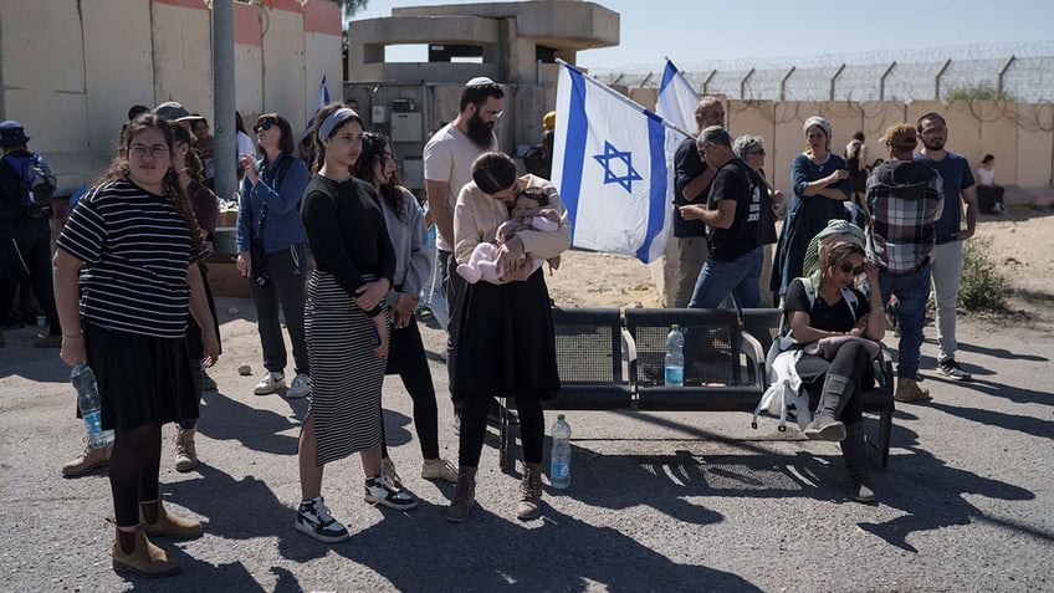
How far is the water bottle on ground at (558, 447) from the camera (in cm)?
514.8
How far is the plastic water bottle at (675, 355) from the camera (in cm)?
586.3
